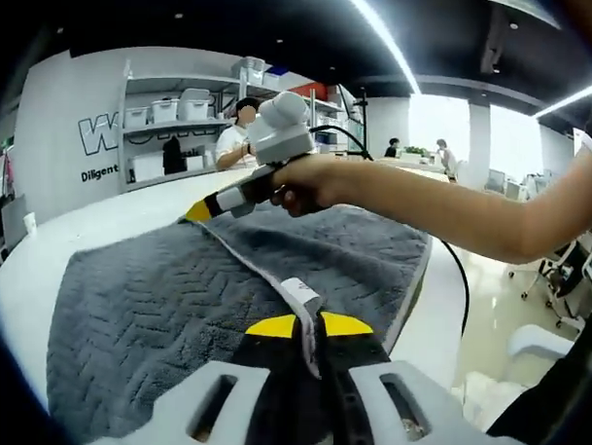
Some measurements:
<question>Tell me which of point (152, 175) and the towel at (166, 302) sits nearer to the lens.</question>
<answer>The towel at (166, 302) is in front.</answer>
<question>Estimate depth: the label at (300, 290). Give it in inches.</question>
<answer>Roughly 5.5 in.</answer>
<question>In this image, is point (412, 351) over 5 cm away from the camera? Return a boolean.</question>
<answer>True</answer>
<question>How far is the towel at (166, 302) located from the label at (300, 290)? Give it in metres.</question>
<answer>Close to 0.113 m.</answer>
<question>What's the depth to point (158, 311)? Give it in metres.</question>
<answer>Around 0.126 m.</answer>
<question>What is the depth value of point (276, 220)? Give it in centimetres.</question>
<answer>Its depth is about 31.9 cm.</answer>
